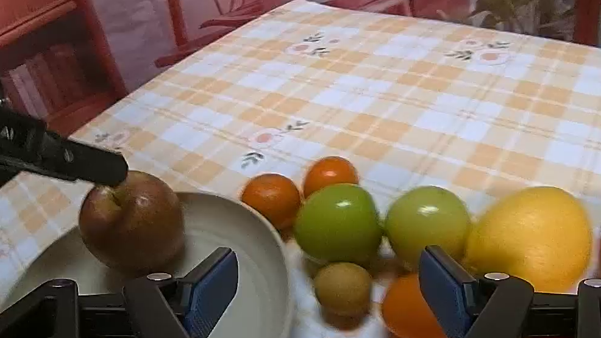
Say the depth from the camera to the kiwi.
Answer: 21.3cm
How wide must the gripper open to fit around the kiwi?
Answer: 2.9cm
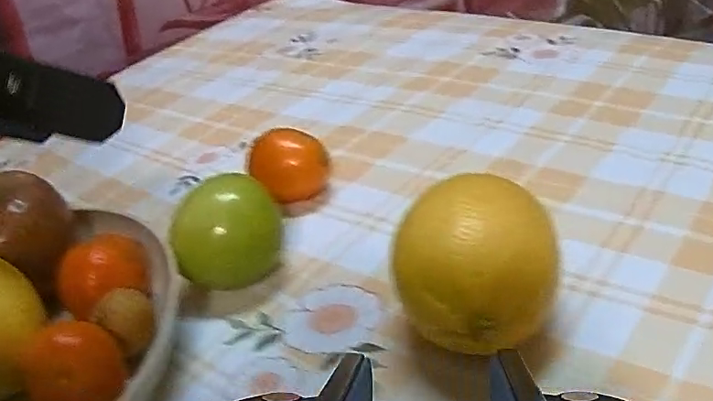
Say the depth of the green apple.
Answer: 25.5cm
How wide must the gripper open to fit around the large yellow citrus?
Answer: 5.4cm
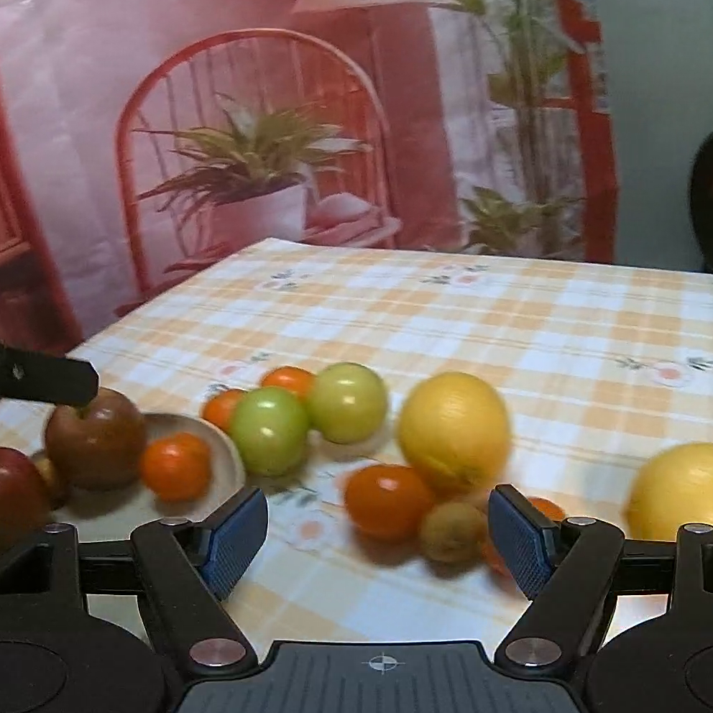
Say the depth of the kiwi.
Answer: 21.3cm
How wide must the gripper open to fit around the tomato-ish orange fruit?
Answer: 3.9cm
